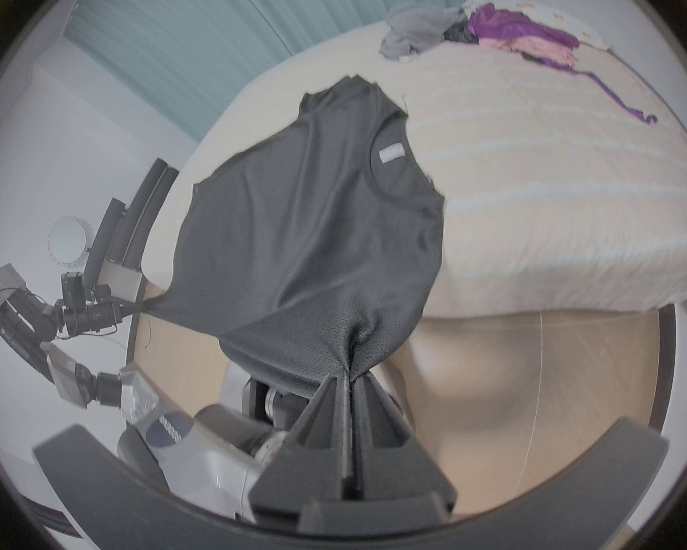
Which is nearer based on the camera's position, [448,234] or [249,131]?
[448,234]

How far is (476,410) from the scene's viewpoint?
40.3 centimetres

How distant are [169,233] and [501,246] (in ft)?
2.70

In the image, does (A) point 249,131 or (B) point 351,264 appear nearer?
(B) point 351,264

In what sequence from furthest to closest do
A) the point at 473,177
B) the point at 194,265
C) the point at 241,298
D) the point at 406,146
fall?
the point at 194,265, the point at 241,298, the point at 406,146, the point at 473,177

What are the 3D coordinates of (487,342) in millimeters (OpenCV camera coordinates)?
(388, 183, 448)

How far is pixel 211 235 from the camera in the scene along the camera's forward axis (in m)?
0.36

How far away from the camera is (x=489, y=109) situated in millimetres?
185

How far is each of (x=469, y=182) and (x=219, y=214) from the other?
447 mm

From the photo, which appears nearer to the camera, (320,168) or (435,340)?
(320,168)

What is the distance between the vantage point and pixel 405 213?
0.661ft

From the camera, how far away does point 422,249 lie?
0.18m

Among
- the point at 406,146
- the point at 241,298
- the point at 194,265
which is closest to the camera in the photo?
the point at 406,146

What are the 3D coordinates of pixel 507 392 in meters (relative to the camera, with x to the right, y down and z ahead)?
(0.432, 0.315, 0.381)

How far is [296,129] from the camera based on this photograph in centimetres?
34.6

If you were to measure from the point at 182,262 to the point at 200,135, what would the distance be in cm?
260.6

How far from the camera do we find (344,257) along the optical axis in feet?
0.70

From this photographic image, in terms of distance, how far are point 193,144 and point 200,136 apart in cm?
14.6

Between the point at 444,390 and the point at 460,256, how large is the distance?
46.2cm

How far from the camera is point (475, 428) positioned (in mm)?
388

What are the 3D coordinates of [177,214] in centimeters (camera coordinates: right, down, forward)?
(-56.6, -20.2, 53.7)

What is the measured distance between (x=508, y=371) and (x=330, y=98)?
0.79 m

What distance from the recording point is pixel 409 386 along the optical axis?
50.2 centimetres
